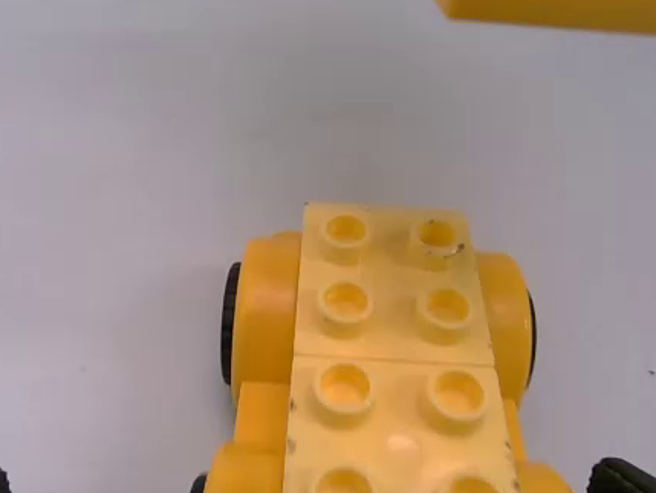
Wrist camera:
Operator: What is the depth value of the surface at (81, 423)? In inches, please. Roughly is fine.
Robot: 5 in.
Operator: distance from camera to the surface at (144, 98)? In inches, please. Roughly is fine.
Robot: 8 in.
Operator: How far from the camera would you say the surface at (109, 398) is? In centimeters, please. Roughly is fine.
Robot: 13 cm.
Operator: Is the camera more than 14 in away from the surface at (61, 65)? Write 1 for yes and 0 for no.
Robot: 0
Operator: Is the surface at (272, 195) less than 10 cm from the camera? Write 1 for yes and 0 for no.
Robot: 0
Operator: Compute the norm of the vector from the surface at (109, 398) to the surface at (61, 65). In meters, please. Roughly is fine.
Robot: 0.15 m.
